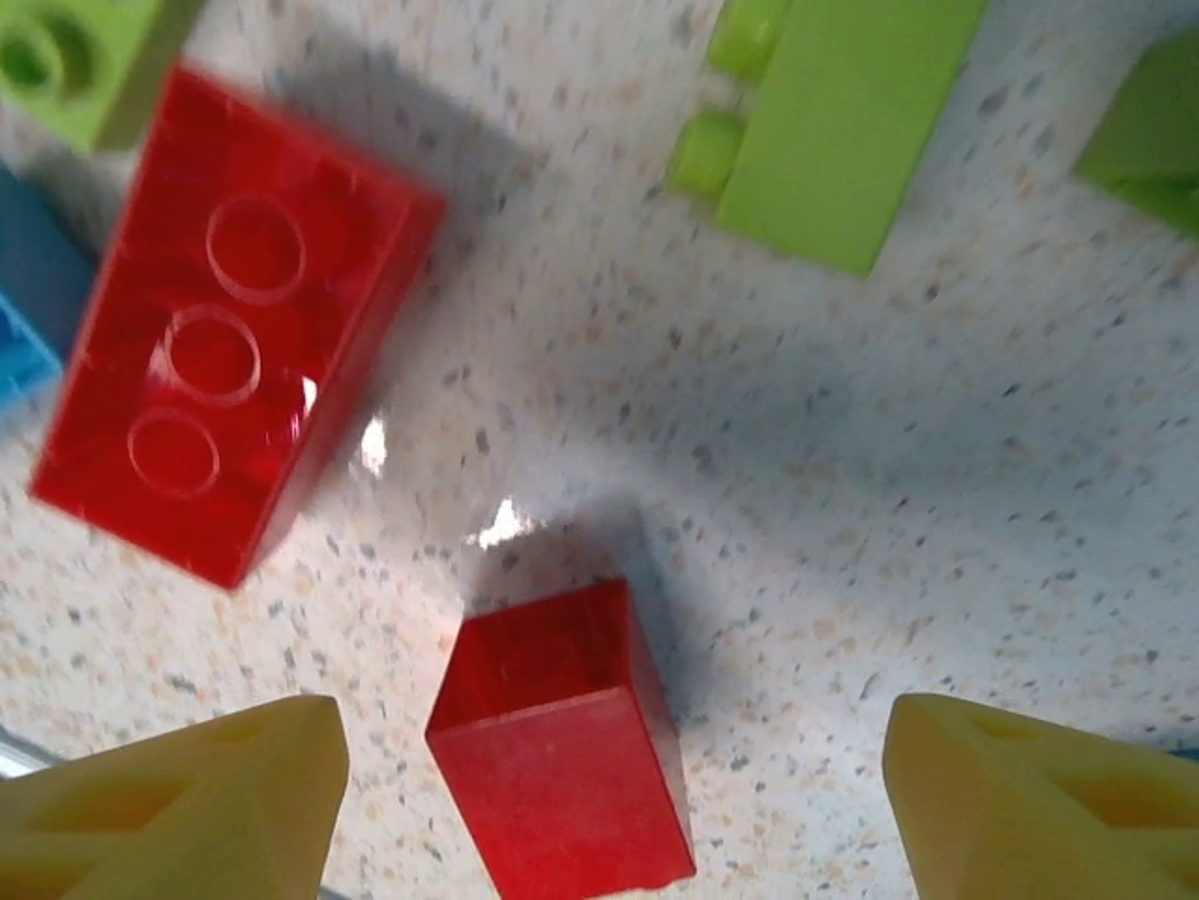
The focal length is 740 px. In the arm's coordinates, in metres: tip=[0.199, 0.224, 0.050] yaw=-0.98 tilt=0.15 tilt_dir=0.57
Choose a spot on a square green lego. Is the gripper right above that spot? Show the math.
Square green lego: pixel (1143, 154)
Spot straight below the gripper: (611, 650)
Error right in the image ≈ 0.072 m
Error up in the image ≈ 0.070 m
Image right, in the arm's axes = (cos(yaw), sin(yaw)) = (cos(-0.98), sin(-0.98)) = (0.557, -0.830)
Image up, in the arm's axes = (-sin(yaw), cos(yaw)) = (0.830, 0.557)
Move = error right · image right + error up · image up = 0.072 · (0.557, -0.830) + 0.070 · (0.830, 0.557) = (0.098, -0.021) m
Goal = tip + move = (0.199, 0.224) + (0.098, -0.021) = (0.297, 0.203) m
Length of the move = √(0.098² + (-0.021)²) = 0.100 m
Lined up (within 0.02 m)? 0.100 ≥ 0.02, so no
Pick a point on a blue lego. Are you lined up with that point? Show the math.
Blue lego: pixel (47, 276)
Spot straight below the gripper: (611, 650)
Error right in the image ≈ -0.079 m
Error up in the image ≈ 0.055 m
Image right, in the arm's axes = (cos(yaw), sin(yaw)) = (cos(-0.98), sin(-0.98)) = (0.557, -0.830)
Image up, in the arm's axes = (-sin(yaw), cos(yaw)) = (0.830, 0.557)
Move = error right · image right + error up · image up = -0.079 · (0.557, -0.830) + 0.055 · (0.830, 0.557) = (0.002, 0.096) m
Goal = tip + move = (0.199, 0.224) + (0.002, 0.096) = (0.201, 0.320) m
Length of the move = √(0.002² + 0.096²) = 0.096 m
Lined up (within 0.02 m)? 0.096 ≥ 0.02, so no
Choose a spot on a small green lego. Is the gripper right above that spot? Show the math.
Small green lego: pixel (855, 75)
Spot straight below the gripper: (611, 650)
Error right in the image ≈ 0.025 m
Error up in the image ≈ 0.076 m
Image right, in the arm's axes = (cos(yaw), sin(yaw)) = (cos(-0.98), sin(-0.98)) = (0.557, -0.830)
Image up, in the arm's axes = (-sin(yaw), cos(yaw)) = (0.830, 0.557)
Move = error right · image right + error up · image up = 0.025 · (0.557, -0.830) + 0.076 · (0.830, 0.557) = (0.077, 0.022) m
Goal = tip + move = (0.199, 0.224) + (0.077, 0.022) = (0.276, 0.246) m
Length of the move = √(0.077² + 0.022²) = 0.080 m
Lined up (within 0.02 m)? 0.080 ≥ 0.02, so no
